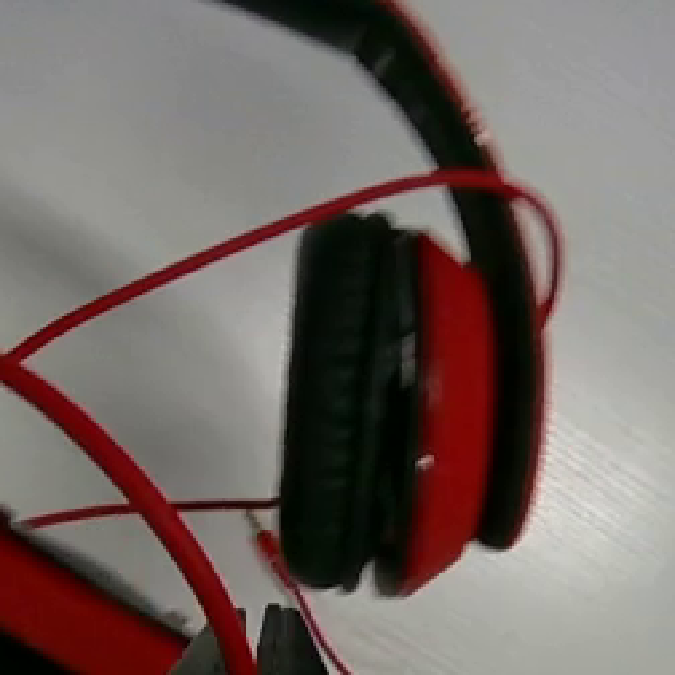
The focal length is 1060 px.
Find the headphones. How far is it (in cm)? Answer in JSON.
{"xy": [416, 360], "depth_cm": 22.0}
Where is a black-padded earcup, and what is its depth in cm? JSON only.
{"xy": [333, 400], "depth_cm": 21.9}
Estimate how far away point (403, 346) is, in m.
0.221
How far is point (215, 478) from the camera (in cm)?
41.2
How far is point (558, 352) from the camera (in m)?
0.436
